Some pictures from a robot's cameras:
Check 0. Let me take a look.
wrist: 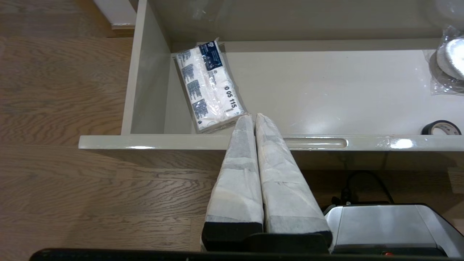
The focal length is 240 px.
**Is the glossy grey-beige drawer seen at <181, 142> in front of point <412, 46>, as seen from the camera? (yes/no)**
Yes

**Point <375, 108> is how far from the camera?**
51.7 cm

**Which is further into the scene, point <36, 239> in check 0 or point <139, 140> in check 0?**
Point <36, 239> in check 0

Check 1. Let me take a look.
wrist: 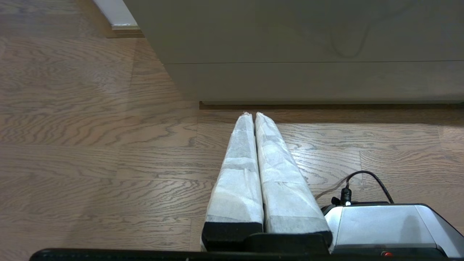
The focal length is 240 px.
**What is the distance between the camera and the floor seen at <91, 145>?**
94.2 cm

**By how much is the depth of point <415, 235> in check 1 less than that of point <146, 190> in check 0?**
30.2 cm

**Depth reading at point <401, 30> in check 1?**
50.5 cm

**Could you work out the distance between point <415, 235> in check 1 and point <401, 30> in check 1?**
47.9 cm

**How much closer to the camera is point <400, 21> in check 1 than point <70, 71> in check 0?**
55.4 cm

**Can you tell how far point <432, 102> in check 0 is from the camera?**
51.6 cm

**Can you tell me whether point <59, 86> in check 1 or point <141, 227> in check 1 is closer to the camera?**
Point <141, 227> in check 1

